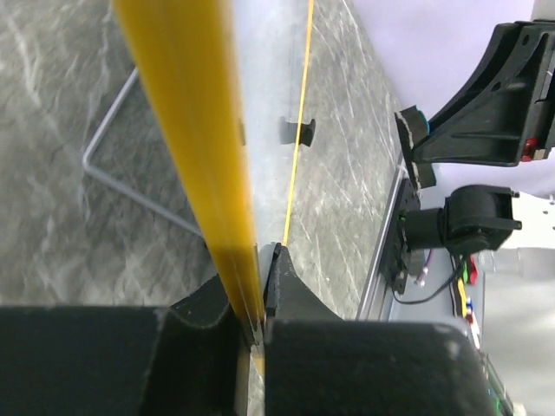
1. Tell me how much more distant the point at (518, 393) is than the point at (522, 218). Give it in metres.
0.882 metres.
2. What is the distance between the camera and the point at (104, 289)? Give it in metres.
0.203 metres.
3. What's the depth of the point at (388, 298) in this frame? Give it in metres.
0.483 metres.
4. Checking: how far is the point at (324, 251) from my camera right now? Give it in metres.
0.382 metres.
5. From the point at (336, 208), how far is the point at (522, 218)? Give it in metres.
0.236 metres.
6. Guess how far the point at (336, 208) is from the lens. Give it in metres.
0.413 metres.
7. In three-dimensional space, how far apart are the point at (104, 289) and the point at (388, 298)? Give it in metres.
0.392 metres.
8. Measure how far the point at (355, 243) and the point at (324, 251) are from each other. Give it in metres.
0.074 metres.
